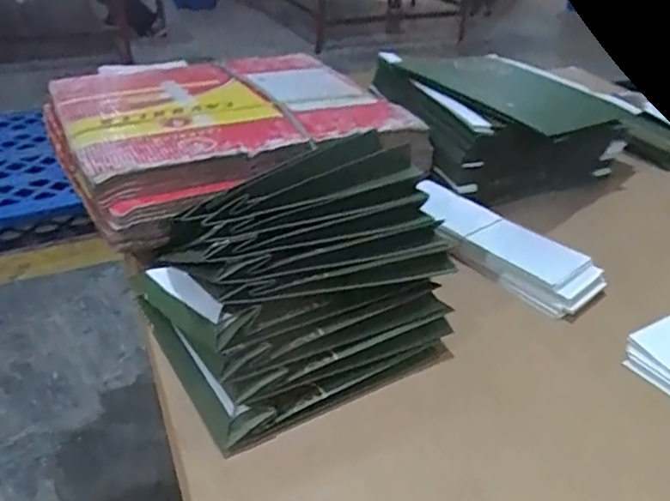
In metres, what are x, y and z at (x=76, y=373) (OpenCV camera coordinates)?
(-0.637, 0.304, 1.479)

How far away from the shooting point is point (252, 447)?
56.5 cm

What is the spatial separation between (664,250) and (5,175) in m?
1.894

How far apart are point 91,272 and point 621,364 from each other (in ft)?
5.261

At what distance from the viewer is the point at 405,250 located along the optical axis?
0.645 meters

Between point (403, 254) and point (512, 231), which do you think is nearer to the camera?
point (403, 254)

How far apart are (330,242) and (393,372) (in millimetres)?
158

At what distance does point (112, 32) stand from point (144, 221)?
2059mm

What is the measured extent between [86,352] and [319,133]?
988 millimetres

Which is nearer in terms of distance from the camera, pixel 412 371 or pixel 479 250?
pixel 412 371

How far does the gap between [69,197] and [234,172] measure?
125.8 cm

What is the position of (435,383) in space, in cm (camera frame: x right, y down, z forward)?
(10.8, 14.2, 64.2)

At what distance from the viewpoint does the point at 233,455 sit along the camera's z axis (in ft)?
1.826

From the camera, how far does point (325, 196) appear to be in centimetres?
65.5

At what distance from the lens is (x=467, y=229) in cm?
82.3

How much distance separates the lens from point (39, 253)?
1.848 meters

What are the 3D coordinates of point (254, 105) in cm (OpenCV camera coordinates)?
(-12.4, -22.5, 92.5)

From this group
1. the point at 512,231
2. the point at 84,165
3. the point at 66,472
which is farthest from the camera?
the point at 66,472

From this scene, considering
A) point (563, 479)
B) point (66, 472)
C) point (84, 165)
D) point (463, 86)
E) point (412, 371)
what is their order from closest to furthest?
point (563, 479) < point (412, 371) < point (84, 165) < point (463, 86) < point (66, 472)

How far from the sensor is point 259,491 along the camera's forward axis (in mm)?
532

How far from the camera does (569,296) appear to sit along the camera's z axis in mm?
744

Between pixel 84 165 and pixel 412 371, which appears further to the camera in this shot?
pixel 84 165

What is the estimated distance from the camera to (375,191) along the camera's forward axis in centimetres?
67.0
